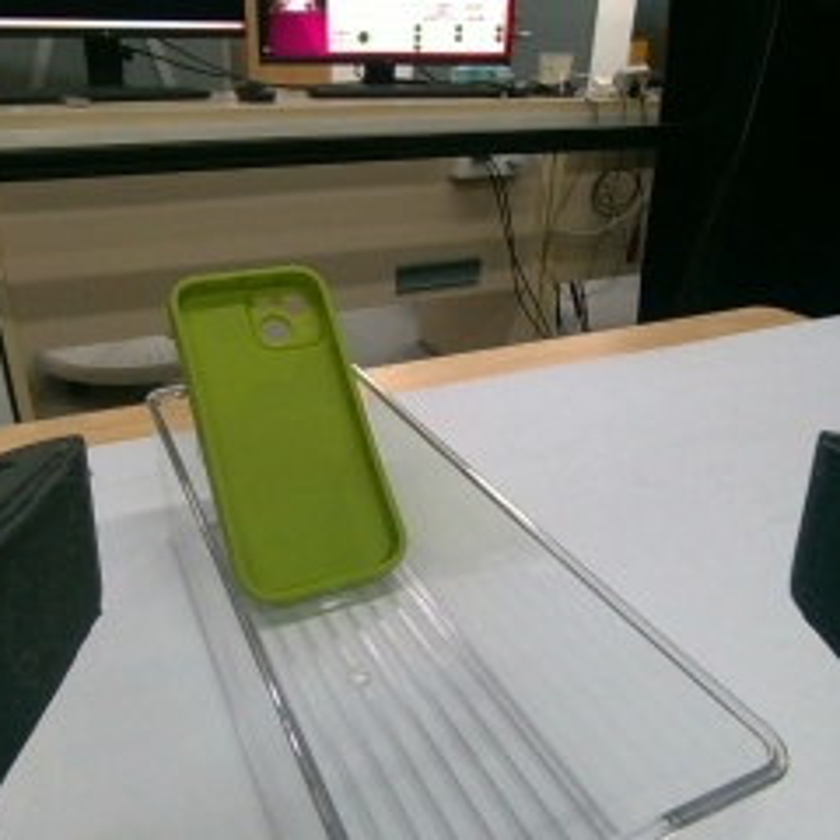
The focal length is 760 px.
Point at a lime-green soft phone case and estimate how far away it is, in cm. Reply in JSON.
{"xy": [306, 505], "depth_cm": 33.2}
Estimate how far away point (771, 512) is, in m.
0.385
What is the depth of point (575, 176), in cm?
175.2
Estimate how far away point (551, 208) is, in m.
1.759
